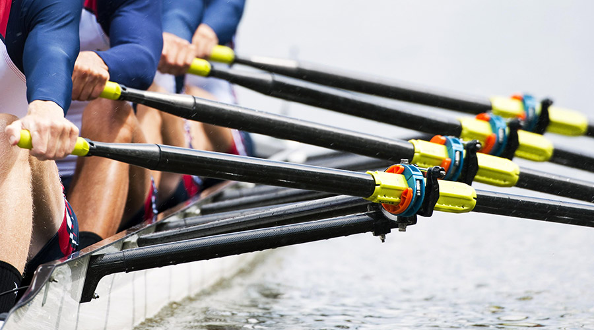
> Need depth of the yellow grip sleeve near column 76, row 152 from the camera. Tell me briefly.
2.0m.
